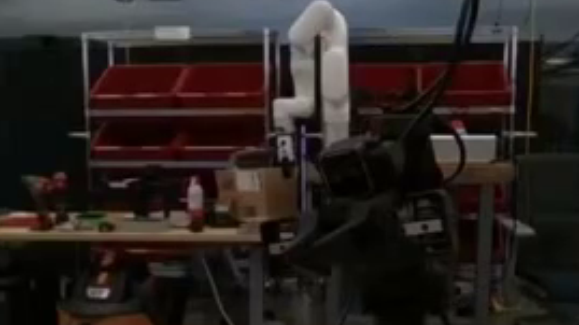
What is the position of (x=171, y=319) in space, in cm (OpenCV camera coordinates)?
(-53.9, 71.6, 312.9)

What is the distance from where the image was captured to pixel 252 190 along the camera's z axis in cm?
305.7

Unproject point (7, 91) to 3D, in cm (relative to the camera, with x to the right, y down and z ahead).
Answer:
(-176.2, -43.6, 445.2)

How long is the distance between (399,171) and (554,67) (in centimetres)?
471.4

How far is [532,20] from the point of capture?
16.335ft

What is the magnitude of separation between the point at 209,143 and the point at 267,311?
1089 millimetres

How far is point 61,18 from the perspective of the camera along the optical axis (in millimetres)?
5236

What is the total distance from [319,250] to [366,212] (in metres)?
0.055

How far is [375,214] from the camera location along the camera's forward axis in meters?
0.578

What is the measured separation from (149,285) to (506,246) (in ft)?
5.680

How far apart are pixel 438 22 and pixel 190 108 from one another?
2195mm

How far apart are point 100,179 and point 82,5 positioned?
1.960 meters

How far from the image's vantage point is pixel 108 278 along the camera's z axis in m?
3.004

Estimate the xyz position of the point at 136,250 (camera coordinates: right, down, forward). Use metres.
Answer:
(-0.707, 0.411, 3.220)

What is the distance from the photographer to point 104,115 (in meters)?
4.081

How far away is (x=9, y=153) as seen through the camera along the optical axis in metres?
4.358

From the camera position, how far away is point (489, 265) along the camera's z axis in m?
3.015

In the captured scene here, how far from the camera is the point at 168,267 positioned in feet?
10.756
